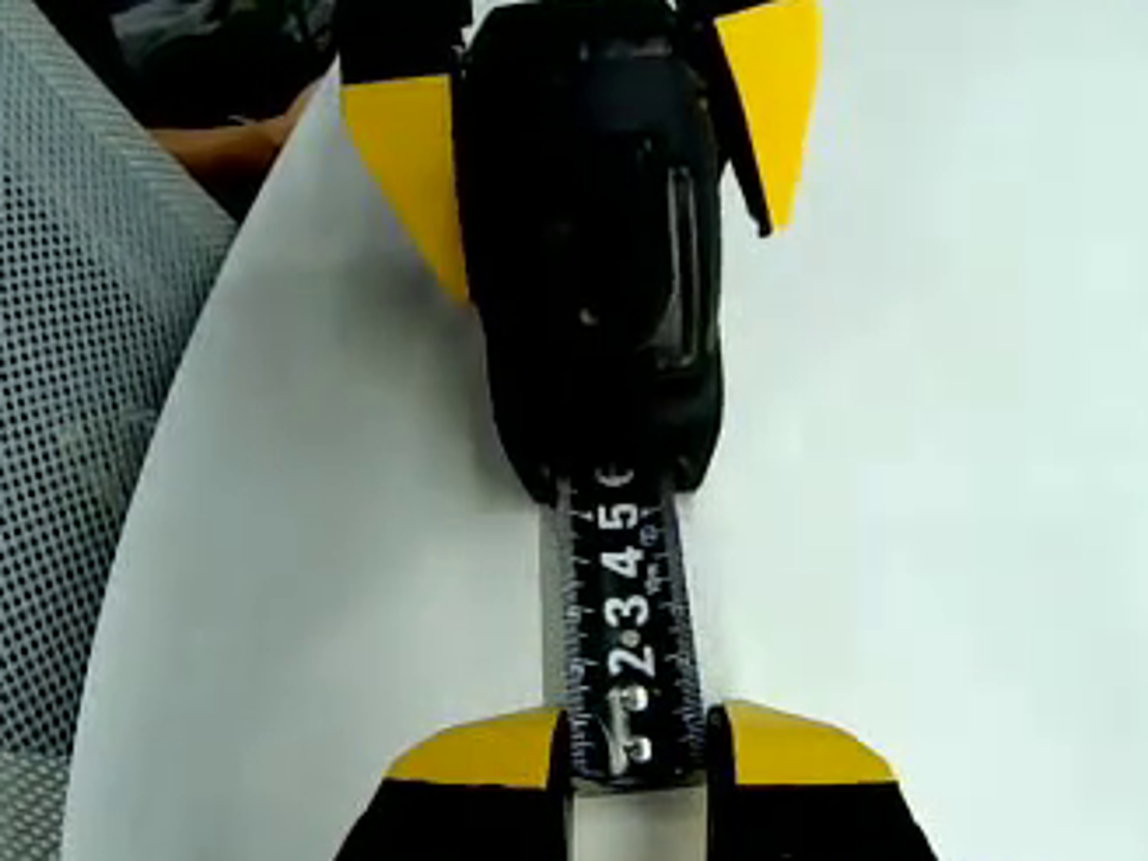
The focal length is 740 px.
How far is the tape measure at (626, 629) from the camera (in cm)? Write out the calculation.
Actual span ≈ 2.3 cm
Opposite edges: (564, 633), (690, 626)
Span in pixels = √((690 - 564)² + (633 - 626)²) = 126 px
Distance from the camera = focal length · actual span / span in pixels = 740 · 2.3 / 126 = 13.5 cm
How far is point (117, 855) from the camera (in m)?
0.10
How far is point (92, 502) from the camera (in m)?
0.17
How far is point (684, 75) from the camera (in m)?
0.12
